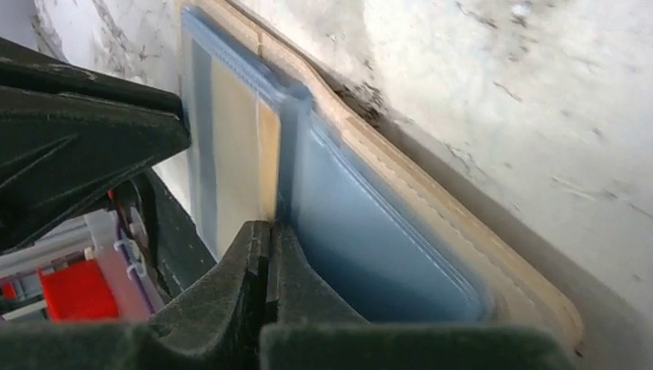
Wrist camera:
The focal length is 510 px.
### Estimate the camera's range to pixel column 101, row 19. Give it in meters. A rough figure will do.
around 0.29 meters

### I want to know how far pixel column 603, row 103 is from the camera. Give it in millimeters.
around 72 millimeters

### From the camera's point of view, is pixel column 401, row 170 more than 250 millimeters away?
no

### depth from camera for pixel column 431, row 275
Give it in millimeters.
around 102 millimeters

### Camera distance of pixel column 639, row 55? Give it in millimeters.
around 66 millimeters

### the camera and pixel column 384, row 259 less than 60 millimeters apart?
no

